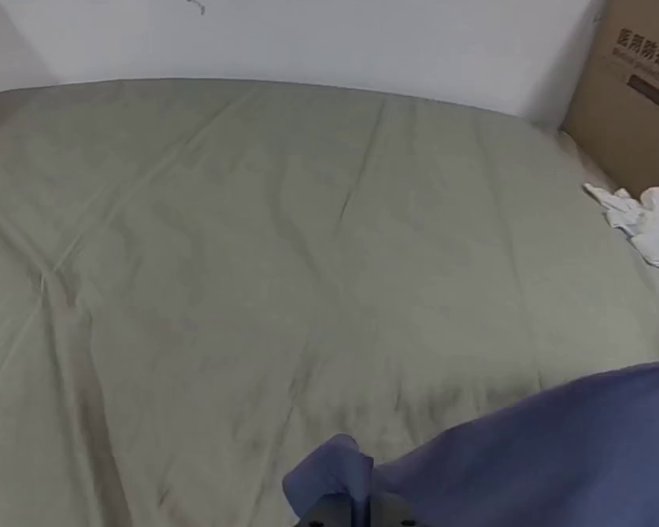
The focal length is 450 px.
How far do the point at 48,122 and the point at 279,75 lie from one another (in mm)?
504

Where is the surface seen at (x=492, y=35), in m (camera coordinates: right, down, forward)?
(0.364, -0.538, 0.909)

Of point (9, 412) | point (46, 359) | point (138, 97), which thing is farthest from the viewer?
point (138, 97)

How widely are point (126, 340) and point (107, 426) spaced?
8.5 cm

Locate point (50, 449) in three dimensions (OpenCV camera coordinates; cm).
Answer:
(-20.9, 13.1, 27.1)

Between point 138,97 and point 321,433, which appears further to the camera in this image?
point 138,97

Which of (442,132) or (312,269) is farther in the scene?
(442,132)

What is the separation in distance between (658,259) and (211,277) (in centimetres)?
63.0

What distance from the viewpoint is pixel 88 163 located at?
23.36 inches

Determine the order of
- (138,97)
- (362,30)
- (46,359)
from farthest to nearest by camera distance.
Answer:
(362,30)
(138,97)
(46,359)

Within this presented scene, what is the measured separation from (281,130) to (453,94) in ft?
1.652

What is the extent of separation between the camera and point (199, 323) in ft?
1.258

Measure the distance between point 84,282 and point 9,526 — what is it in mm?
245

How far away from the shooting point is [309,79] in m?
0.979

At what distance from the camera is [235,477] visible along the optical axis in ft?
0.914

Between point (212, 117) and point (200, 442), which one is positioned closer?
point (200, 442)

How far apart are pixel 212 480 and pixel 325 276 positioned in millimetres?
232

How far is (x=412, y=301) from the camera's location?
0.435 metres

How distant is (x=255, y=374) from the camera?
34.8 cm

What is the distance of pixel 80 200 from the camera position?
1.701ft

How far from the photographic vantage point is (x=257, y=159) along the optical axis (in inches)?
24.93

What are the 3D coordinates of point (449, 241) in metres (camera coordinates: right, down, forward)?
(0.144, -0.027, 0.525)

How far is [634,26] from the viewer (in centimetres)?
74.2
